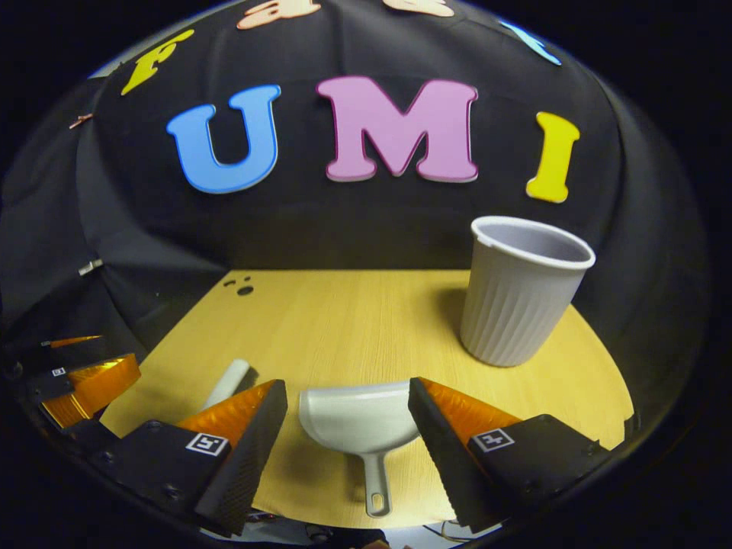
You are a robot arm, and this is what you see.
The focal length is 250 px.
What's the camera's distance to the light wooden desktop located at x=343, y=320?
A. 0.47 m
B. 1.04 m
A
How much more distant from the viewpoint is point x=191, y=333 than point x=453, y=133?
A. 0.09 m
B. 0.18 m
A
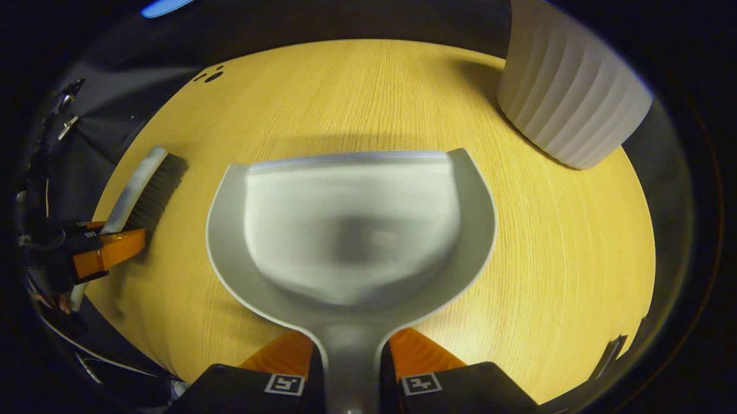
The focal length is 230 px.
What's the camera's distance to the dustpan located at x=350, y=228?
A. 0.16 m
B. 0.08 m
A
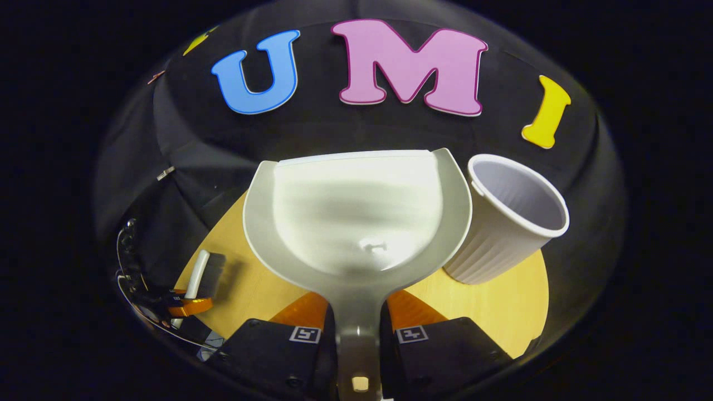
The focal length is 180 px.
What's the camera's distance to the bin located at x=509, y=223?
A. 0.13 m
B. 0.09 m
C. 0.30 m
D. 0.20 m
A
